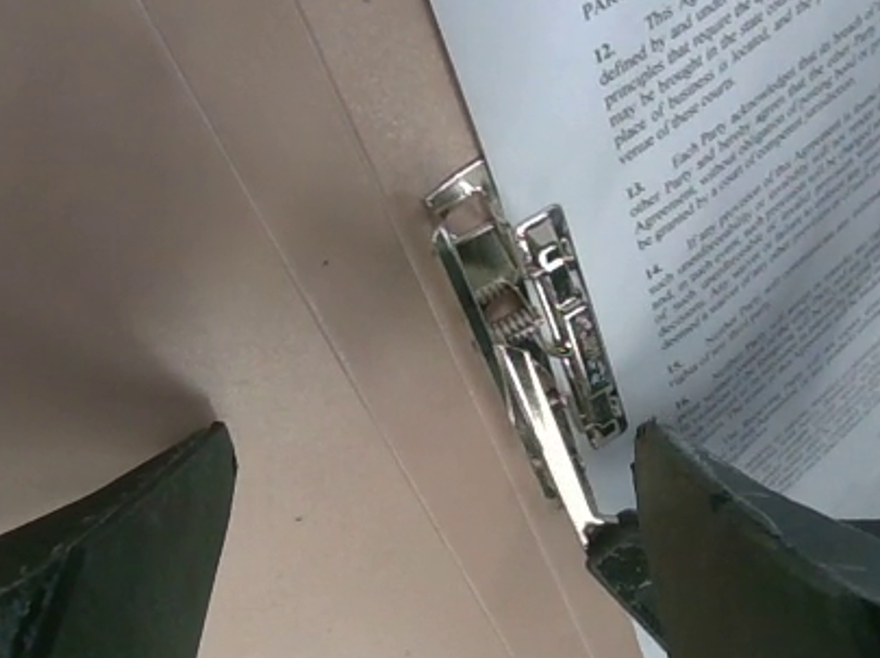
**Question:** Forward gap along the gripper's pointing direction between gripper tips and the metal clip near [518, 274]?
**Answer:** 0.038 meters

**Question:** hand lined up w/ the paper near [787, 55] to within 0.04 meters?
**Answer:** no

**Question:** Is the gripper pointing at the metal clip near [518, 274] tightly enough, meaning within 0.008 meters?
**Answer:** no

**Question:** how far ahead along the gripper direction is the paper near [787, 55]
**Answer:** 0.090 meters

